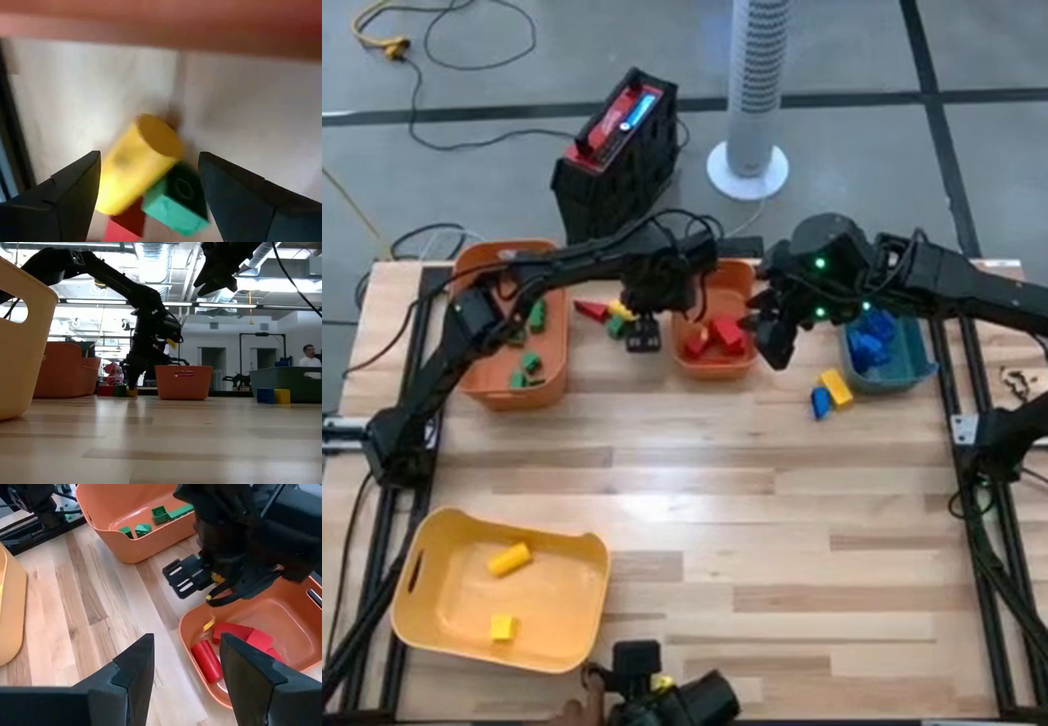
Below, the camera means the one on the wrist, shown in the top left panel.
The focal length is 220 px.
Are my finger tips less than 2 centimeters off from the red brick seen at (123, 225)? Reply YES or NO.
NO
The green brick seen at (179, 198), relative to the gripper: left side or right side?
I'd say right.
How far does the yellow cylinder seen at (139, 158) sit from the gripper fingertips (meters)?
About 0.010 meters straight-line.
